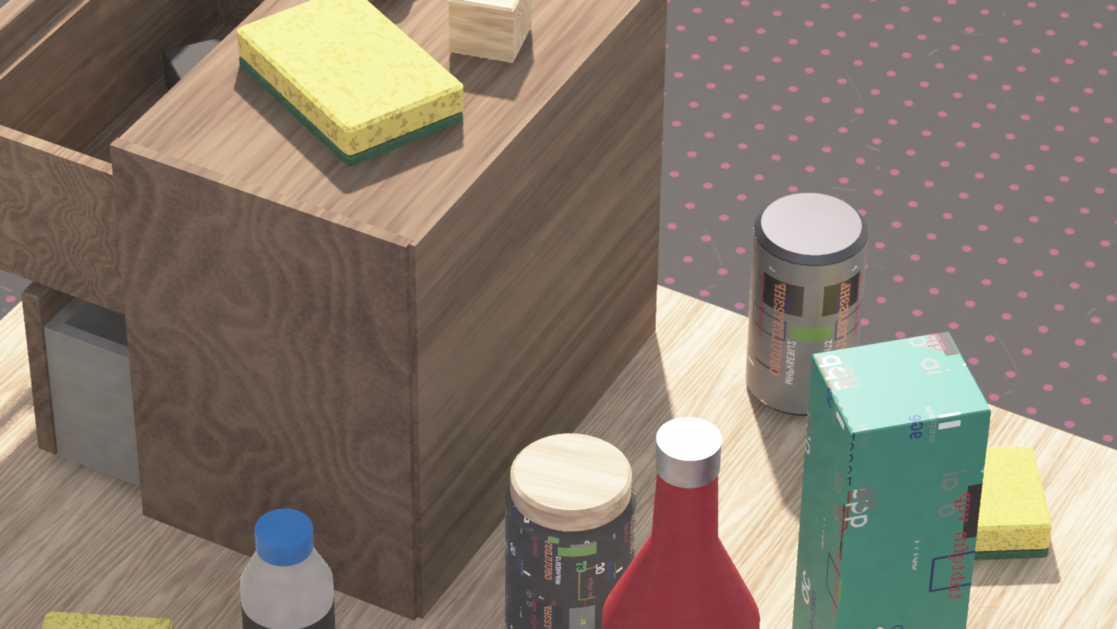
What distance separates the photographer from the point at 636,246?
2078mm

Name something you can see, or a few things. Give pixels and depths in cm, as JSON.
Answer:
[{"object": "sponge", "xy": [350, 77], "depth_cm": 186.2}, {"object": "bottle", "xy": [286, 577], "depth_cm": 183.5}]

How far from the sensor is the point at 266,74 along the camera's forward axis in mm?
1885

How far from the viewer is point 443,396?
1.886 meters

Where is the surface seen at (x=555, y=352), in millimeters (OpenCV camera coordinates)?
(-2, 22, 2015)

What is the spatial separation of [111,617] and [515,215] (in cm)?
30.8

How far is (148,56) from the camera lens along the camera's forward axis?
2.094 m

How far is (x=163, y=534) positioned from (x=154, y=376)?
0.112 meters

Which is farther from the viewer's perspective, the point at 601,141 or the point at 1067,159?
the point at 1067,159

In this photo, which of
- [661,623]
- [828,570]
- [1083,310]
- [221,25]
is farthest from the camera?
[1083,310]

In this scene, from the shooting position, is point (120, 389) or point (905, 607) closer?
point (905, 607)

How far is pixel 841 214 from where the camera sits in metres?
2.046

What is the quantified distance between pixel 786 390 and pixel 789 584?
5.64 inches

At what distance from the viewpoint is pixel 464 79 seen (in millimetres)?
1903

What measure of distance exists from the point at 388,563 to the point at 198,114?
27.0 cm

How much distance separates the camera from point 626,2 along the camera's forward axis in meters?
1.960

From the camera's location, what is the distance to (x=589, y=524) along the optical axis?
181.8cm

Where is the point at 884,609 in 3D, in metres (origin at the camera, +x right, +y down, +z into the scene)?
(0.171, 0.155, 1.857)
